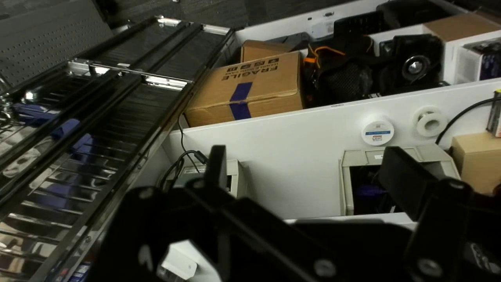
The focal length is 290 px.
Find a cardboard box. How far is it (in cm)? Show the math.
Pixel: (230, 96)
Edge pixels: (193, 97), (299, 80)
Size in the image = √((299 − 193)² + (97 − 80)²) = 107 px
Actual size ≈ 32.7 cm
Distance = focal length × actual size / size in the image = 290 × 32.7 / 107 = 88.6 cm
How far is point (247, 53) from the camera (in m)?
1.139
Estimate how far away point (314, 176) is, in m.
0.758
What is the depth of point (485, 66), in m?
0.625
